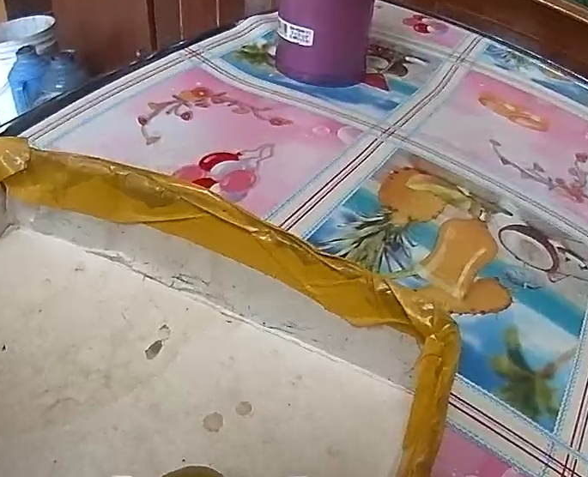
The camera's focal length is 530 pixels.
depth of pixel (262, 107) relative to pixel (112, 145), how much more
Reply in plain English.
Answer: By about 4.4cm.
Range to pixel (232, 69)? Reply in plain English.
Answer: It's about 34.4cm away.
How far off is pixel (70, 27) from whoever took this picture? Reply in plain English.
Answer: 142.3cm, roughly.
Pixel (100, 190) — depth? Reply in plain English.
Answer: 17.5cm, roughly.
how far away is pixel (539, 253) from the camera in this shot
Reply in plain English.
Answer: 23.8cm or so.
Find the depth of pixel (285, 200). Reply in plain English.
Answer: Roughly 24.1cm.
